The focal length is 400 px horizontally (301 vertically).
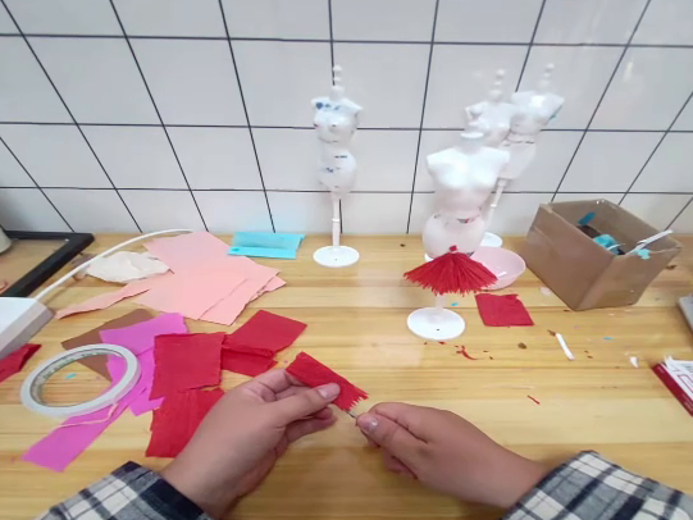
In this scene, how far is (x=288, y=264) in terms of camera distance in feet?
1.818

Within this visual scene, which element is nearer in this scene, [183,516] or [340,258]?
[183,516]

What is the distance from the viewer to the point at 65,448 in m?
0.299

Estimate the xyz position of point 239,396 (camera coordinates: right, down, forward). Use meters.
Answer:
(-0.076, 0.127, 0.269)

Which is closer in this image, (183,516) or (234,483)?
(183,516)

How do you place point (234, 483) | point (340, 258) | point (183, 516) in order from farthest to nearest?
point (340, 258), point (234, 483), point (183, 516)

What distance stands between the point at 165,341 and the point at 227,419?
0.185m

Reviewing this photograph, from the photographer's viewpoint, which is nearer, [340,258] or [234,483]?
[234,483]

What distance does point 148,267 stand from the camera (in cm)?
52.5

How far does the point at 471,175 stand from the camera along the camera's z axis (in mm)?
286

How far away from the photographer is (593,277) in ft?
1.360

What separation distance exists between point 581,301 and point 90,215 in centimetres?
68.0

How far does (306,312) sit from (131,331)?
182 mm

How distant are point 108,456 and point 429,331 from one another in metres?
0.320

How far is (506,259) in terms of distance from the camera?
500 mm

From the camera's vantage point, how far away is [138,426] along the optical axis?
31.4cm

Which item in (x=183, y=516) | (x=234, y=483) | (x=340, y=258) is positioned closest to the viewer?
(x=183, y=516)

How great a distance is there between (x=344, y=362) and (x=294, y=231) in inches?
12.75

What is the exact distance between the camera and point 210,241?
59.8 centimetres

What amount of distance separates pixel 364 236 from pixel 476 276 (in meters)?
0.310

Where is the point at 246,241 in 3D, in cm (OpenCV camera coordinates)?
(-13.9, -3.0, 59.1)

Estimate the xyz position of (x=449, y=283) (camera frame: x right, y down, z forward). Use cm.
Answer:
(9.1, 2.7, 35.0)

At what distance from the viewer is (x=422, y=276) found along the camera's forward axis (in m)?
0.359
